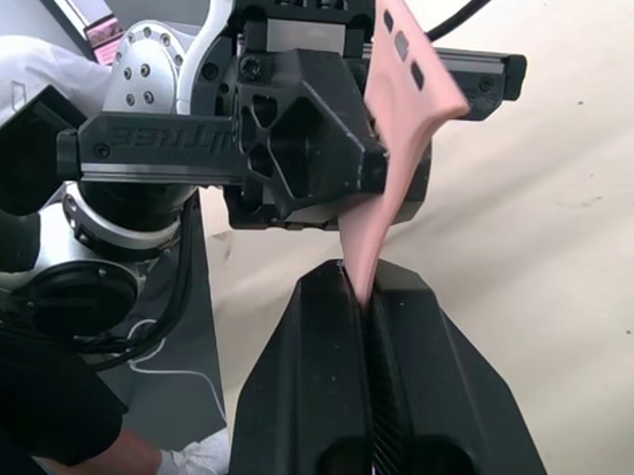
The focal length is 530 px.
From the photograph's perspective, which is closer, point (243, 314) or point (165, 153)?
point (165, 153)

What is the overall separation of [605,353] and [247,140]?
189mm

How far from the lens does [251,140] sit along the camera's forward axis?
119mm

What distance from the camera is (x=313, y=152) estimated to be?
96mm

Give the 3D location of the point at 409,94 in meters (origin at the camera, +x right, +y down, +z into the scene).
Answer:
(0.012, -0.018, 0.068)

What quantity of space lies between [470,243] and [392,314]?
24.8 cm

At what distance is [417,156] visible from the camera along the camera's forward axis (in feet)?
0.23

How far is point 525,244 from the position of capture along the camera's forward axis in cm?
28.9

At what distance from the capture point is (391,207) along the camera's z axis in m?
0.07

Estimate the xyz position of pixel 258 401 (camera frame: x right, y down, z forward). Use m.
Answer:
(-0.007, 0.020, 0.066)

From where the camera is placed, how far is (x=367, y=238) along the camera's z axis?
0.253 ft

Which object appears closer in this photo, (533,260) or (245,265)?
(533,260)

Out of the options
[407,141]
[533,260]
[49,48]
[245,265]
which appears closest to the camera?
[407,141]

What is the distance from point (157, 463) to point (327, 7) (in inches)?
39.49

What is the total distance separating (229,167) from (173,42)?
4.38 inches

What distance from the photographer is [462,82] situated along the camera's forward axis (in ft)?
0.49

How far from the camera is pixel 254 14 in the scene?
144mm

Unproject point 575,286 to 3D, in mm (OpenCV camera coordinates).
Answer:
(123, 23, 258)

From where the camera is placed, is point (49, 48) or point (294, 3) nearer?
point (294, 3)

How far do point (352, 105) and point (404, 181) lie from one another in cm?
2.1

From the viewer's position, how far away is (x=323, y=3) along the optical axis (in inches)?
5.70

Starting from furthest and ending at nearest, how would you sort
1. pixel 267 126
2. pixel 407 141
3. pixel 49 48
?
pixel 49 48 > pixel 267 126 > pixel 407 141

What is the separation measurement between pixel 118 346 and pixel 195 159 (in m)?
0.23
